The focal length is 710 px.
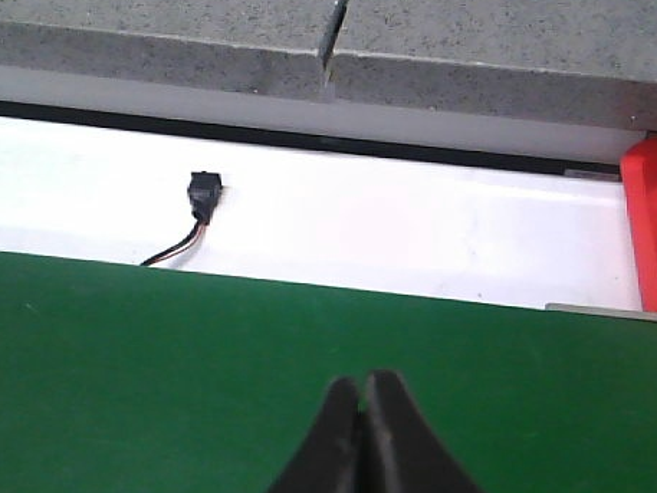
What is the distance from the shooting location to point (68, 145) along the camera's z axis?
554 mm

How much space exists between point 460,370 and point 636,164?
0.770 feet

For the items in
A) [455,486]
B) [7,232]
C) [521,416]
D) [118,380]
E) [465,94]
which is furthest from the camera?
[7,232]

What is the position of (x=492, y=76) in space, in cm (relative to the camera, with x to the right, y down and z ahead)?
(10.6, -10.9, 45.2)

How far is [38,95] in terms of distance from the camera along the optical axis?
0.568m

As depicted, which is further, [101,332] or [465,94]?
[465,94]

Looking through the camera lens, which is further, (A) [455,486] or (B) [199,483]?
(B) [199,483]

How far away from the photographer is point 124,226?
49.6cm

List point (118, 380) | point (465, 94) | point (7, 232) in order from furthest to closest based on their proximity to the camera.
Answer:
point (7, 232), point (465, 94), point (118, 380)

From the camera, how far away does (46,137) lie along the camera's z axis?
1.840 feet

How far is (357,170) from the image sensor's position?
527mm

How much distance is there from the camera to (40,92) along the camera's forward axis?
1.848 ft

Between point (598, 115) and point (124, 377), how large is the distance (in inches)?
13.07

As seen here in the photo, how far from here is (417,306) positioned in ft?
1.174

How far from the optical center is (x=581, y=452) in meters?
0.308

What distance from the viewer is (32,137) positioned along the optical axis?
56.1cm

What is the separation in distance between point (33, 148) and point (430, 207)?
305 mm

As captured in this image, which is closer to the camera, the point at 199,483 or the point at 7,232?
the point at 199,483

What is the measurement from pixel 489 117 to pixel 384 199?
0.093 m

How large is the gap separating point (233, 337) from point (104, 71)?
0.849 feet

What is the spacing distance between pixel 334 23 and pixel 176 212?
0.171 metres

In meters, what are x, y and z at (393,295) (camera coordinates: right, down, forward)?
(0.033, 0.025, 0.363)

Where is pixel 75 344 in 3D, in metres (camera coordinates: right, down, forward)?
(-0.123, 0.048, 0.354)
